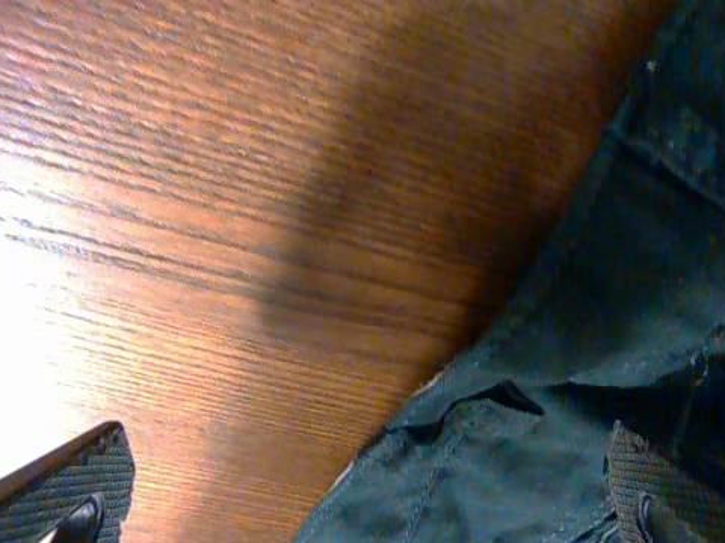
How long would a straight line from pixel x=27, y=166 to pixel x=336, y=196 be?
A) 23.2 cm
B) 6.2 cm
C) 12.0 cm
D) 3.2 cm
B
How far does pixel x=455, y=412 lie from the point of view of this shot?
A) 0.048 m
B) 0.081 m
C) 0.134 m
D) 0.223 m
C
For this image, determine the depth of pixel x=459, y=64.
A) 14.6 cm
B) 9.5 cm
B
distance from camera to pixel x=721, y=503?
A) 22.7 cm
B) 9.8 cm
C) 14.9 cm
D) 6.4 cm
D
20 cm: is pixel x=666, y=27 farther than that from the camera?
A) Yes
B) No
B
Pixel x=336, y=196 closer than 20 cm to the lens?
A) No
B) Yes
B
